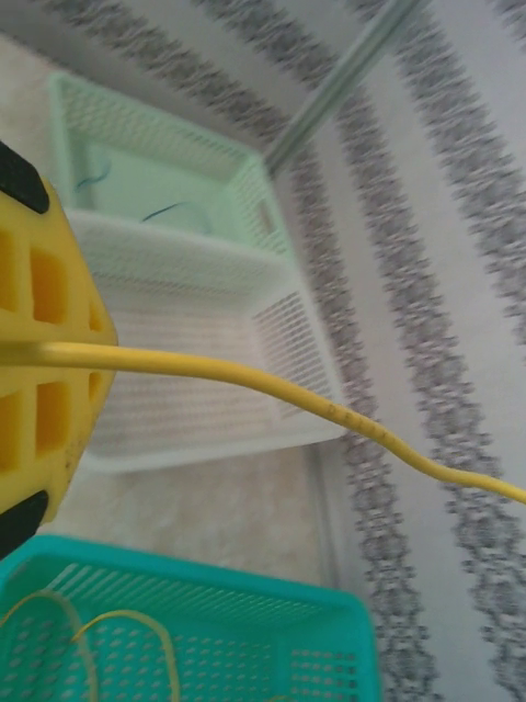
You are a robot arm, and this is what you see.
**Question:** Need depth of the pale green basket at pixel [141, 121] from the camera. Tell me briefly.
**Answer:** About 62 cm.

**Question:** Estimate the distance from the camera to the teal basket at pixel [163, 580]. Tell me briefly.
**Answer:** About 34 cm from the camera.

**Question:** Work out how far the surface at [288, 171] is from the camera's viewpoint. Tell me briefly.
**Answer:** Roughly 89 cm.

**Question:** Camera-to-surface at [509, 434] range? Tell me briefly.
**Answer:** Close to 44 cm.

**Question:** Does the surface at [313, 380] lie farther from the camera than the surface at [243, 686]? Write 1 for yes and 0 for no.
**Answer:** 1

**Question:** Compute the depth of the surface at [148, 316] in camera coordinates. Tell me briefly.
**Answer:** It's roughly 55 cm from the lens.

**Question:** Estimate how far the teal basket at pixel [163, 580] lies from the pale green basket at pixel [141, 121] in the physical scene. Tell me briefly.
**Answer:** About 59 cm, straight-line.

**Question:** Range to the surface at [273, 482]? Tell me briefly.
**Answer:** Somewhere near 56 cm.

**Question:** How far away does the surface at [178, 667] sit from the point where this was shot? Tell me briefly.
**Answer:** It's about 39 cm away.

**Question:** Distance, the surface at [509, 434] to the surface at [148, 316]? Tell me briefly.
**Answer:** 43 cm

